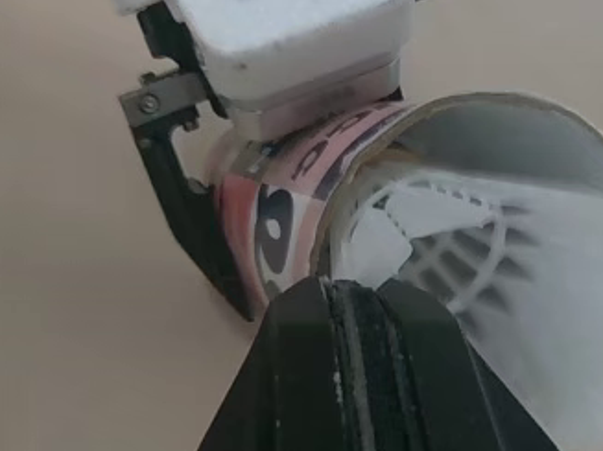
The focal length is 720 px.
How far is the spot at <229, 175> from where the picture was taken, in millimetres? Estimated at 188 mm.
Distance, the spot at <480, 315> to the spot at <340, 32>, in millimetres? Around 64 mm, point to point.
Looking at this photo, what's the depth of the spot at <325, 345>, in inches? I'd estimate 2.8 in.
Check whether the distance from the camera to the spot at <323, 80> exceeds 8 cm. Yes.
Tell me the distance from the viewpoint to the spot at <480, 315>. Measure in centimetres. It's roughly 15.0 cm from the lens.
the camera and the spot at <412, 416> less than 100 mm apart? Yes.
